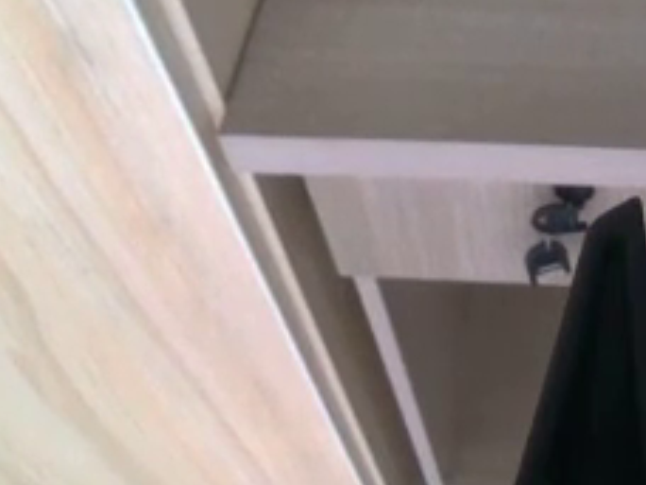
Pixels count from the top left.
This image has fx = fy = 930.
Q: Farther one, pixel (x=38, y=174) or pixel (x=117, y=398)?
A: pixel (x=117, y=398)
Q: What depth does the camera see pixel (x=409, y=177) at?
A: about 51.2 cm
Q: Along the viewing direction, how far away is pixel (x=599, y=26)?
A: about 49.4 cm
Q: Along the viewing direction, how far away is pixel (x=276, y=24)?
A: about 53.5 cm
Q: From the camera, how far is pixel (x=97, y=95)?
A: about 48.5 cm
